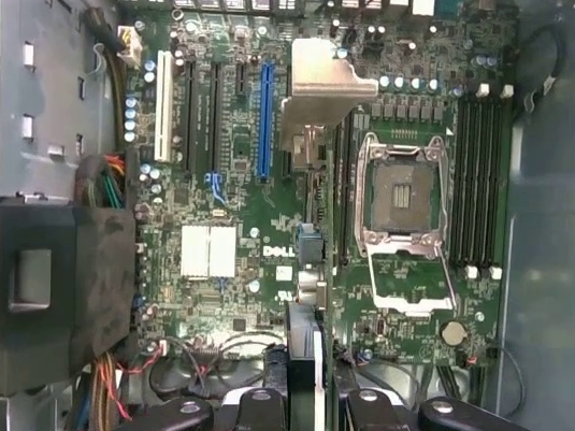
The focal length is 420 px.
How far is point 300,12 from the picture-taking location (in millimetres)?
344

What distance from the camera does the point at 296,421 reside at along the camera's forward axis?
12.5 cm

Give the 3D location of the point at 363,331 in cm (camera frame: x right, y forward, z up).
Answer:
(6.3, 34.7, -9.6)

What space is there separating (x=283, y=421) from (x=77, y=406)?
0.829 ft

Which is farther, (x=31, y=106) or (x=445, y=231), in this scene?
(x=445, y=231)

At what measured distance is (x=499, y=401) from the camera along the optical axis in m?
0.348

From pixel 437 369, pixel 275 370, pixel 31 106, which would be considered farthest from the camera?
pixel 437 369

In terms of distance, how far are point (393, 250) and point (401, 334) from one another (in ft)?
0.245

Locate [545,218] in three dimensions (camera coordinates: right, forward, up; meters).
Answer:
(0.188, 0.307, -0.002)

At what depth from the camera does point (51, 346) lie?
223 millimetres

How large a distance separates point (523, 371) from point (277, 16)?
1.122 ft

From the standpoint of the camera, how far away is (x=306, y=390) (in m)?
0.127

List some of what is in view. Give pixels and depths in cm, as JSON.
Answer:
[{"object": "gpu", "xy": [305, 346], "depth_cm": 13.6}, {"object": "open processor socket", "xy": [405, 212], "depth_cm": 35.2}]

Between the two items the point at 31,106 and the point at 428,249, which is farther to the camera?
the point at 428,249

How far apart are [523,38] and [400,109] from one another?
0.369 ft

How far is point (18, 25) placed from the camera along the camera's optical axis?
219mm

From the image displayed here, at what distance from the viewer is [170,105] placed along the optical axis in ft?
1.122

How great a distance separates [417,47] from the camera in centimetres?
35.4
